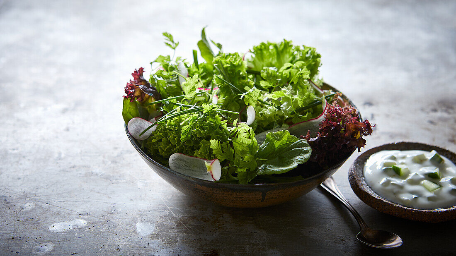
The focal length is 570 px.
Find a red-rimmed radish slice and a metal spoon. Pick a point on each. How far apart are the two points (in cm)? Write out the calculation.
Red-rimmed radish slice: pixel (195, 167), depth: about 47.3 cm
Metal spoon: pixel (365, 230), depth: about 50.2 cm
Difference across the image: about 15.8 cm
Depth difference = 50.2 - 47.3 = 2.9 cm
Total distance = sqrt(difference across the image^2 + depth difference^2) = sqrt(15.8^2 + 2.9^2) = 16.1 cm
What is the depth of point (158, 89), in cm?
55.7
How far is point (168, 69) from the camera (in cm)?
56.1
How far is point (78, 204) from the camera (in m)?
0.540
